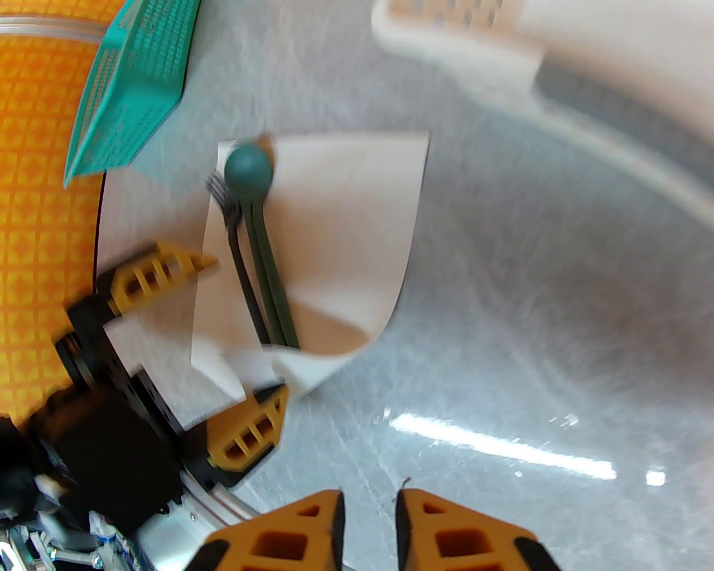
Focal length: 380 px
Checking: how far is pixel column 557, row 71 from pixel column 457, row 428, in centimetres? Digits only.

18.6

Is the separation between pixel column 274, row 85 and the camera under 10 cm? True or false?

false

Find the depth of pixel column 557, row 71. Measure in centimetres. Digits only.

13.3

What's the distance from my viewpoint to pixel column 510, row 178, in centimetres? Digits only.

15.6

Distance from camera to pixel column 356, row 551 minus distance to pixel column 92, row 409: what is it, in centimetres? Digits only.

13.5

